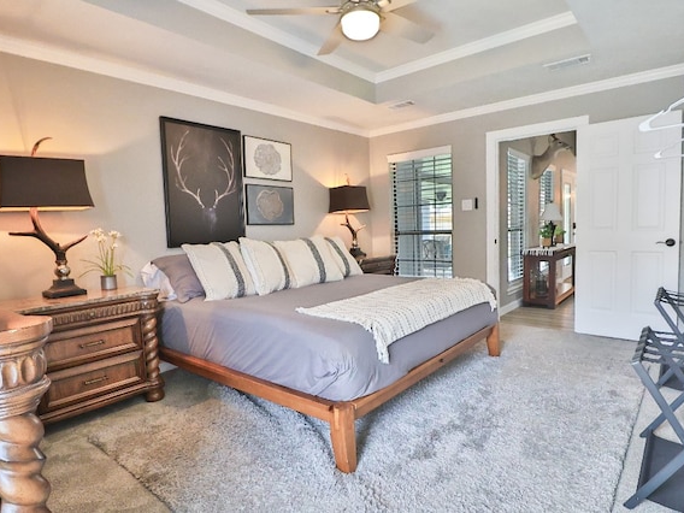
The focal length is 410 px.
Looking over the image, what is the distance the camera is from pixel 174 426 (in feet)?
7.77

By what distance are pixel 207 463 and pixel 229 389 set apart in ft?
2.93

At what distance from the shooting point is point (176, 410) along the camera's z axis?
2.60 m

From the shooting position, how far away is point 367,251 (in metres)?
5.41

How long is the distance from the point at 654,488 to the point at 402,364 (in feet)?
3.74

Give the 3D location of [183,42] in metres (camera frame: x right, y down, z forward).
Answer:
(-1.02, -1.38, 2.66)

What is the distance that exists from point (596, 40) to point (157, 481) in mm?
3712

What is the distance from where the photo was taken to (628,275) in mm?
3647

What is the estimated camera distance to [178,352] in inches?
111

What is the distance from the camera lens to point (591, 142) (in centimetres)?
373

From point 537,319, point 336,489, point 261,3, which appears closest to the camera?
point 336,489

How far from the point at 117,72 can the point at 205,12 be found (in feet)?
2.84

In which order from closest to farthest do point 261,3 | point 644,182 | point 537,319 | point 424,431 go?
point 424,431, point 261,3, point 644,182, point 537,319

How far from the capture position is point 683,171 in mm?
3347

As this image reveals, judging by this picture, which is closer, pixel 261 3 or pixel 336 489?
pixel 336 489

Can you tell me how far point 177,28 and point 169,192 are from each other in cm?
126

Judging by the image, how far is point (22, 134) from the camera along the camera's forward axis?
264cm

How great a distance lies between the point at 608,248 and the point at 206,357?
3588 millimetres

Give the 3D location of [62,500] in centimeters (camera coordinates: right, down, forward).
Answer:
(-118, 103, 175)

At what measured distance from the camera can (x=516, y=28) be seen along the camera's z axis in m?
3.14

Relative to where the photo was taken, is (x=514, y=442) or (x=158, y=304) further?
(x=158, y=304)

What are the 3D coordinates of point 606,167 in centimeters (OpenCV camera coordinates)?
(242, -81, 369)

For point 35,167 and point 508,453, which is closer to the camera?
point 508,453
